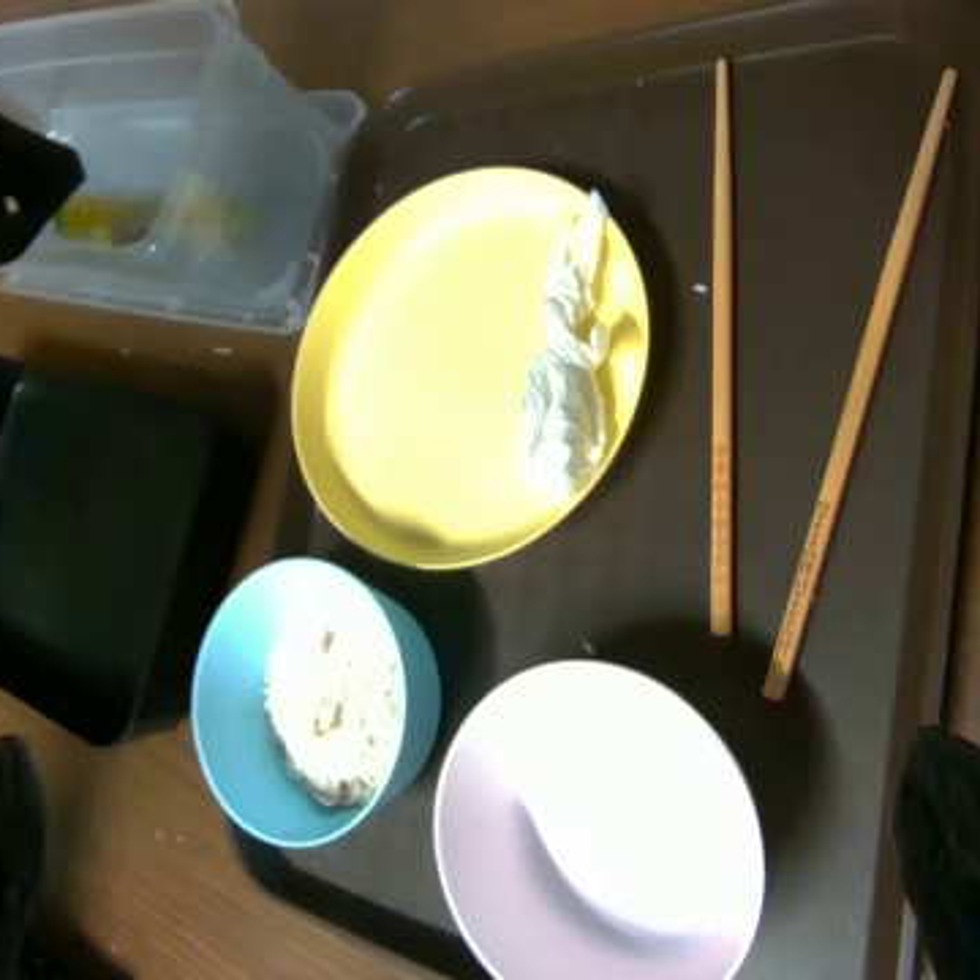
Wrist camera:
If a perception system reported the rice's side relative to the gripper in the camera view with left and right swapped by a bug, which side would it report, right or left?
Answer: right
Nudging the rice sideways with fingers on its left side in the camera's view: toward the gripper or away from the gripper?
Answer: toward the gripper
